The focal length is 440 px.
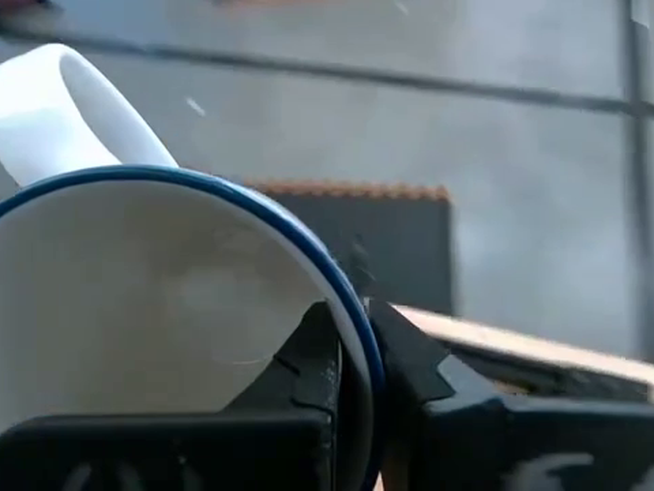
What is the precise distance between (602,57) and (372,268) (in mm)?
1325

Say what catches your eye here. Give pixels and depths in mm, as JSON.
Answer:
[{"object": "white mug", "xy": [121, 328], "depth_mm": 103}]

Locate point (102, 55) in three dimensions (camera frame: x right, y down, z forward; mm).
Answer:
(-1038, -879, 1989)

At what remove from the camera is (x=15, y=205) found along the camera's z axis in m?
0.081

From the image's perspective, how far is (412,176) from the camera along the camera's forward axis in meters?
1.527

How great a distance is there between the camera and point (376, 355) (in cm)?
8.3

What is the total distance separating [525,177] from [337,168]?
0.628 m

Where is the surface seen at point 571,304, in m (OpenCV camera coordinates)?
(0.686, 0.167, 1.272)

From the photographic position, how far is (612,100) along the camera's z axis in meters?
1.664

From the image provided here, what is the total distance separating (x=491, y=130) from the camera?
63.52 inches

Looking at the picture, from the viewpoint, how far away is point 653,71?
1.731 meters

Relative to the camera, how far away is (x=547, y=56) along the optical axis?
1.799 m

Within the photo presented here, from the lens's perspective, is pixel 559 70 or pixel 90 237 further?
pixel 559 70

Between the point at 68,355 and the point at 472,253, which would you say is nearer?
the point at 68,355

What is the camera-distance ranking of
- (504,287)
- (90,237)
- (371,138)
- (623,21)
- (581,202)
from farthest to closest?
(623,21) > (371,138) > (581,202) > (504,287) > (90,237)

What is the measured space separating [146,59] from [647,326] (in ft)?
6.961

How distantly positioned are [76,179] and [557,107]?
73.81 inches

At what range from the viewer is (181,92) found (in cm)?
183.3
